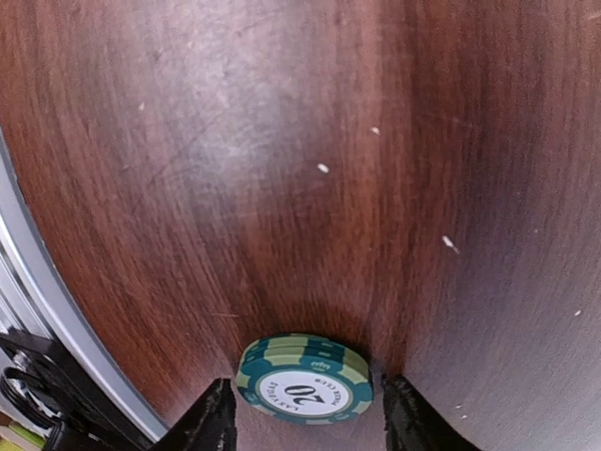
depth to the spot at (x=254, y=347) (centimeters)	8.5
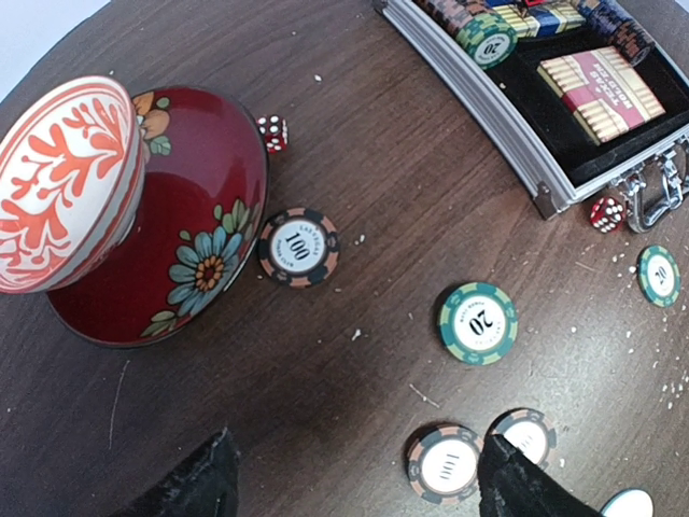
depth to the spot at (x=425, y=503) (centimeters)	14.9
